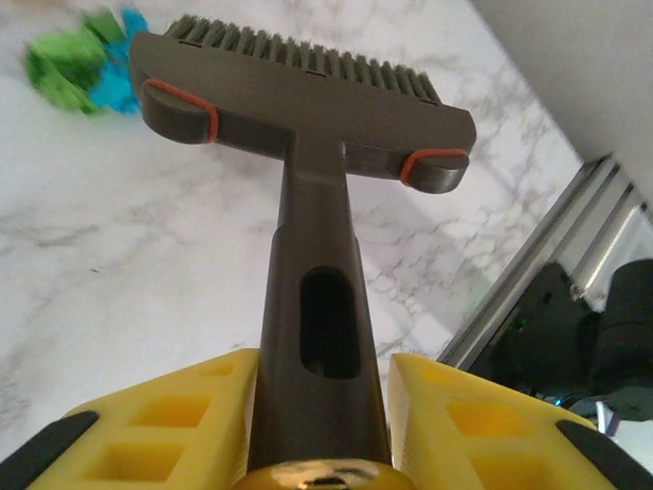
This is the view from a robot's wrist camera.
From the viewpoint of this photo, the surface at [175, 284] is 0.24 metres away.
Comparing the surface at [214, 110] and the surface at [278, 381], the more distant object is the surface at [214, 110].
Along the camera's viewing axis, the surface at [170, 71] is 0.15 metres out.
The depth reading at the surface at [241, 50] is 0.17 metres.
